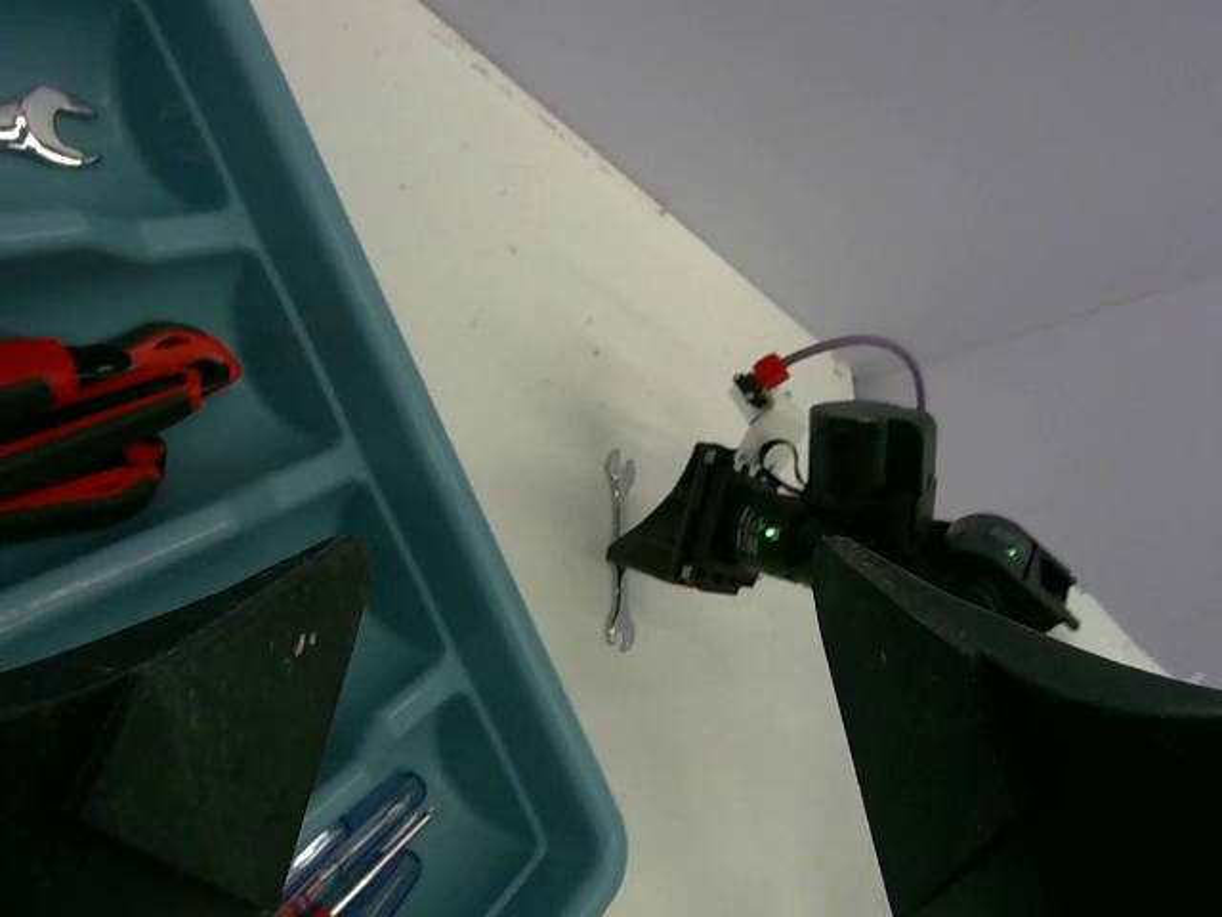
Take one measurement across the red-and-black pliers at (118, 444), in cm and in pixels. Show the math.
Physical size ≈ 7.0 cm
Endpoints: (108, 342), (126, 517)
Size in the image = √((126 − 108)² + (517 − 342)²) = 176 px
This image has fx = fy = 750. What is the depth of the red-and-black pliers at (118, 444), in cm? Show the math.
Distance from the camera = focal length × physical size ÷ size in the image = 750 × 7.0 ÷ 176 = 29.8 cm
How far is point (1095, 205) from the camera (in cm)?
73.4
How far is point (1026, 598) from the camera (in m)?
0.384
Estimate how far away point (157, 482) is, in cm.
30.1
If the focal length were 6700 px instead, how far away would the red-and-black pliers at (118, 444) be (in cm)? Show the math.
Distance from the camera = focal length × physical size ÷ size in the image = 6700 × 7.0 ÷ 176 = 266.5 cm
